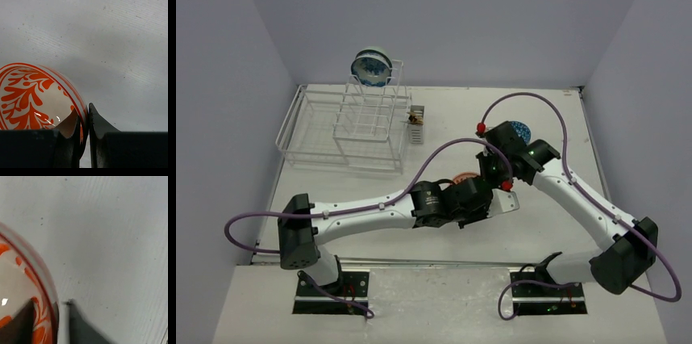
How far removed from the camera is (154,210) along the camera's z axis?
282mm

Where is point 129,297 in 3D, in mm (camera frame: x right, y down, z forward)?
(51, 42, 298)

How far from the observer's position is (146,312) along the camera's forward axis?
29.7 centimetres

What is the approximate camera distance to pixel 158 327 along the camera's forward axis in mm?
296

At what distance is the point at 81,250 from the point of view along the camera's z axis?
0.993ft

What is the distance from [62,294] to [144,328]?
102 mm

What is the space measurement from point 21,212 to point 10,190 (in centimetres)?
2.9

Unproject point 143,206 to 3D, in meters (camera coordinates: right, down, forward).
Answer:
(0.062, -0.056, 0.284)

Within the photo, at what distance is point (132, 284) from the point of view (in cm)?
29.6

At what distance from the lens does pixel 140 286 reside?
0.295 metres

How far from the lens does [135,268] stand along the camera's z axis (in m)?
0.293

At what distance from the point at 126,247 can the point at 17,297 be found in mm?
157

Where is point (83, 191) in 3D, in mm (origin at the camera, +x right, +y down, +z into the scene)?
(-1, -76, 294)

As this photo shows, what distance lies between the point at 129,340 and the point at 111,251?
0.105 metres

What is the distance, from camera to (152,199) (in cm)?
28.1

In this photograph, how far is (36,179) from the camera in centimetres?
30.2

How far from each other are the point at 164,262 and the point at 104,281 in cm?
6.9
